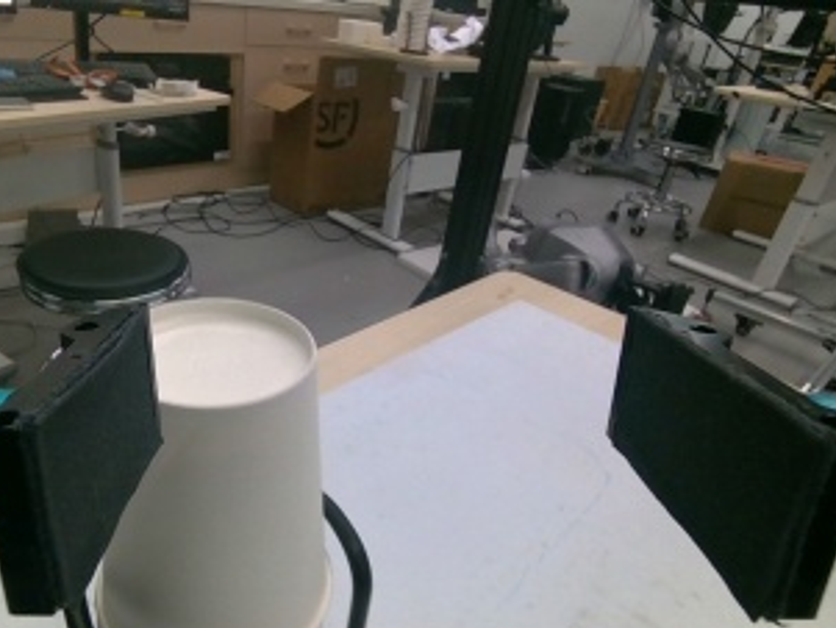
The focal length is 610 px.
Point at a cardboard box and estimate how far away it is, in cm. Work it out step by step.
Position in the image: (337, 118)
Opposite edges: (326, 59), (326, 209)
Size in pixels = 209 − 59 = 150 px
Actual size ≈ 61.8 cm
Distance from the camera = focal length × actual size ÷ size in pixels = 610 × 61.8 ÷ 150 = 251.3 cm
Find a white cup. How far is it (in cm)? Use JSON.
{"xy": [215, 587], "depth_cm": 16.2}
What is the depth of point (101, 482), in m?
0.078
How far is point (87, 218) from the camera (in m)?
2.268
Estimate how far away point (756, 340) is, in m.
2.098
